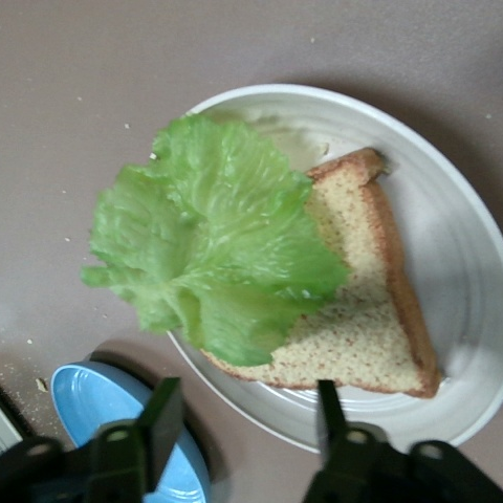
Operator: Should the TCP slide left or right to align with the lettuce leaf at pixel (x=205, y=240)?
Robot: Left
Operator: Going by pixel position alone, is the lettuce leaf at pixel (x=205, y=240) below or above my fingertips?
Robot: Above
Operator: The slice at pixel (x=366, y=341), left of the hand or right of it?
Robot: Right
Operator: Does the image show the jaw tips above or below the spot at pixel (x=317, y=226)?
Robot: Below
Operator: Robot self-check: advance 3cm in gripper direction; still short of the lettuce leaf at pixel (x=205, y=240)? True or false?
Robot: False
